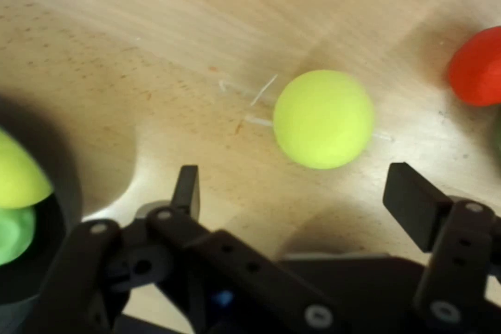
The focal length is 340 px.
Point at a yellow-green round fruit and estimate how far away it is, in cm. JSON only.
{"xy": [324, 115], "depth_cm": 18.1}
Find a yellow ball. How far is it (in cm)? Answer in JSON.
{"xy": [2, 179], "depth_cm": 20.7}
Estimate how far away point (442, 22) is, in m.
0.210
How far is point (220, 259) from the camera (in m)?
0.087
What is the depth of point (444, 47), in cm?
21.6
